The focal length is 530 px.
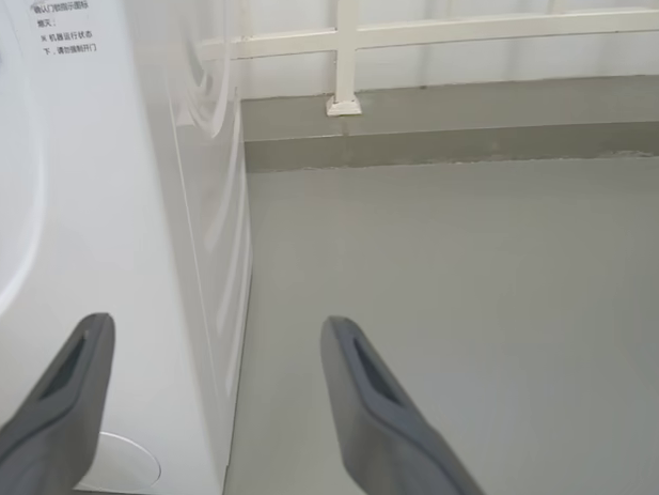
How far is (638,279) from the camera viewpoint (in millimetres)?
811

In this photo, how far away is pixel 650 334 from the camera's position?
72.4cm

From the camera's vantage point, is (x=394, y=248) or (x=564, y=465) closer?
(x=564, y=465)

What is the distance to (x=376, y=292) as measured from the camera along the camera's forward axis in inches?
30.69

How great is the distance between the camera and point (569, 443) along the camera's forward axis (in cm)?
59.2

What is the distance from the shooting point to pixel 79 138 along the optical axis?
0.270 meters

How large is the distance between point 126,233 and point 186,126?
0.304ft

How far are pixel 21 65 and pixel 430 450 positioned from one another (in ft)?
0.921

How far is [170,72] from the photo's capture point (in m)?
0.316

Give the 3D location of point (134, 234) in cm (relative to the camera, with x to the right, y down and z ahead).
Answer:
(-11.7, -0.7, 30.8)

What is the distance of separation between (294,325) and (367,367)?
63.3 centimetres

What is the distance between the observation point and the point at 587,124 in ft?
3.521

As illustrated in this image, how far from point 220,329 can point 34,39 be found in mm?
316

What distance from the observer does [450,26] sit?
1.053 m

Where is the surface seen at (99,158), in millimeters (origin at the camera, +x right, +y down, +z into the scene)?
(-126, -50, 278)

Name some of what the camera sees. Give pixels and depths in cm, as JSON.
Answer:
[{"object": "white railing", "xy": [532, 27], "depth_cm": 106.6}, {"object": "washing machine", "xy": [116, 213], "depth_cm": 29.9}]

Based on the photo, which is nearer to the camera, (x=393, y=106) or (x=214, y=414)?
(x=214, y=414)

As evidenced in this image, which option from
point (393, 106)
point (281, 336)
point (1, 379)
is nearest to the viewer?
point (1, 379)
